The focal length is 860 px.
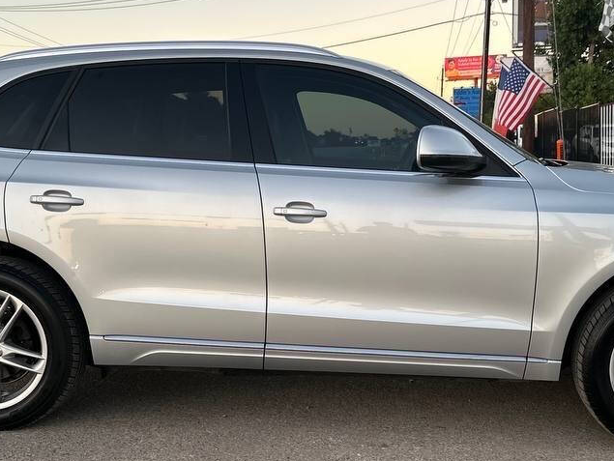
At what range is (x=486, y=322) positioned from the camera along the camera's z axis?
3.82 meters

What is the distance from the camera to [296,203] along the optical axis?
386 centimetres

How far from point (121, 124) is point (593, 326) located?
239 cm

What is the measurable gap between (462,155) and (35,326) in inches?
85.1

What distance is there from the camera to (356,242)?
3.82m

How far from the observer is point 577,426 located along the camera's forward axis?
4.18 meters

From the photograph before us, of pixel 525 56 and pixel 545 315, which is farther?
pixel 525 56

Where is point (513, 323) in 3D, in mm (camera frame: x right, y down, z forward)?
(928, 417, 3811)

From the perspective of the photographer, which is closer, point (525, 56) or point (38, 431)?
point (38, 431)

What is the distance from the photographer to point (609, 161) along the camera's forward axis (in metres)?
17.0

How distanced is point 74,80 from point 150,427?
173 cm

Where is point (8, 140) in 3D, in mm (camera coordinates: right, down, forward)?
(-1437, -429, 4205)

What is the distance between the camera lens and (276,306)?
154 inches

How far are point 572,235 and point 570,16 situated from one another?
178 ft

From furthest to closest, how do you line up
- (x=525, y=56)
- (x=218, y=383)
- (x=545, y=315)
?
(x=525, y=56) → (x=218, y=383) → (x=545, y=315)

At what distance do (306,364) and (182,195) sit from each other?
0.96 m

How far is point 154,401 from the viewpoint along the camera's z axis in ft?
15.2

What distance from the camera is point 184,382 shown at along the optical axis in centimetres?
498

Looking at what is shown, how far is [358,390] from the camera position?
4779mm

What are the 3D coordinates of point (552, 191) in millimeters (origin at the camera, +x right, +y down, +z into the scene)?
(1099, -172, 3826)

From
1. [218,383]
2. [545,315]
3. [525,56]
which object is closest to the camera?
[545,315]

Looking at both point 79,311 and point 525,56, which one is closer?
point 79,311

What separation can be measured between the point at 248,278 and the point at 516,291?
1.21m
